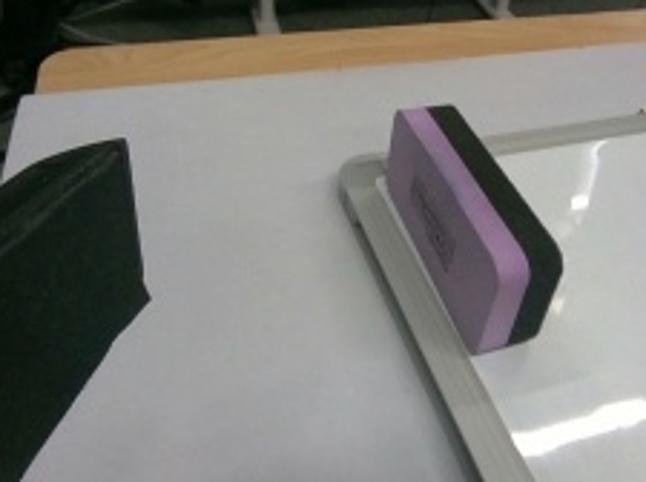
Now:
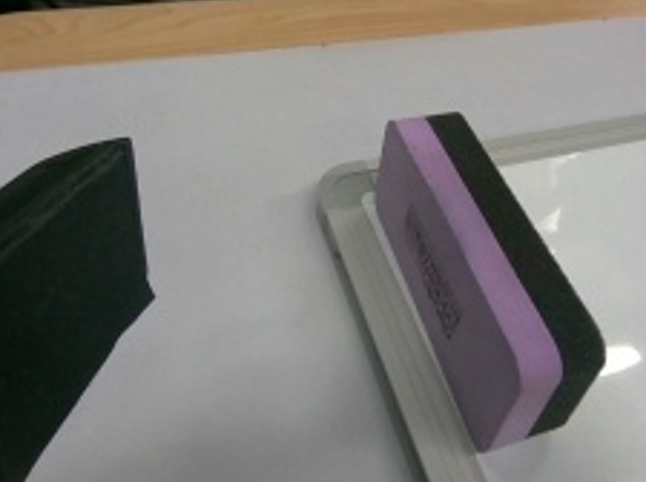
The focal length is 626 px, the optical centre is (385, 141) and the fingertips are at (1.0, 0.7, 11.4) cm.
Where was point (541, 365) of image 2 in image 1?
[513, 268]
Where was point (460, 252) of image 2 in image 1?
[453, 197]
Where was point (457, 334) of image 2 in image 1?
[452, 264]
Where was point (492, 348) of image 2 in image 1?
[478, 263]
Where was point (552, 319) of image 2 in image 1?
[522, 239]
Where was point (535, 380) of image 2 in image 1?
[509, 280]
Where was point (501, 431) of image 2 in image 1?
[486, 328]
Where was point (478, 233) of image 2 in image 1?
[466, 184]
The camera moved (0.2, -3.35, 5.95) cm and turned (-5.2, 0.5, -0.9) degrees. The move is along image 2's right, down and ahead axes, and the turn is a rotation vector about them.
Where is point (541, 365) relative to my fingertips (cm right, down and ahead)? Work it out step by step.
In image 1: (513, 268)
Lens distortion: small
With the camera's turn undone = (513, 268) rotated by (5.2, -0.5, 0.9) degrees = (504, 212)
Disparity in y = 212 − 365 = -153 px
Pixels from centre = 212 − 141 = 71 px
Depth = (focal length × move down − pixels from centre × move ahead) ÷ disparity = (626 × (-3.35) − 71 × 5.95) ÷ (-153) = (-2097.1 − 422.45) ÷ (-153) = -2519.55 ÷ (-153) = 16.5 cm
Right of the camera = (x − centre x) × depth ÷ focal length = (541 − 385) × 16.5 ÷ 626 = 4.1 cm
Down from the camera = (y − centre y) × depth ÷ focal length = (365 − 141) × 16.5 ÷ 626 = 5.9 cm
From the fingertips = (right, down, depth) − fingertips = (4.1, 5.9, 16.5) − (1.0, 0.7, 11.4) = (3.1, 5.2, 5.1) cm
Between the fingers? no
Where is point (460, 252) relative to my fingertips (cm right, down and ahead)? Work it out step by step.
In image 1: (453, 197)
Lens distortion: small
With the camera's turn undone = (453, 197) rotated by (5.2, -0.5, 0.9) degrees = (447, 141)
Disparity in y = 141 − 252 = -111 px
Pixels from centre = 141 − 141 = 0 px
Depth = (focal length × move down − pixels from centre × move ahead) ÷ disparity = (626 × (-3.35) − 0 × 5.95) ÷ (-111) = (-2097.1 − 0) ÷ (-111) = -2097.1 ÷ (-111) = 18.9 cm
Right of the camera = (x − centre x) × depth ÷ focal length = (460 − 385) × 18.9 ÷ 626 = 2.3 cm
Down from the camera = (y − centre y) × depth ÷ focal length = (252 − 141) × 18.9 ÷ 626 = 3.4 cm
From the fingertips = (right, down, depth) − fingertips = (2.3, 3.4, 18.9) − (1.0, 0.7, 11.4) = (1.3, 2.7, 7.5) cm
Between the fingers? no
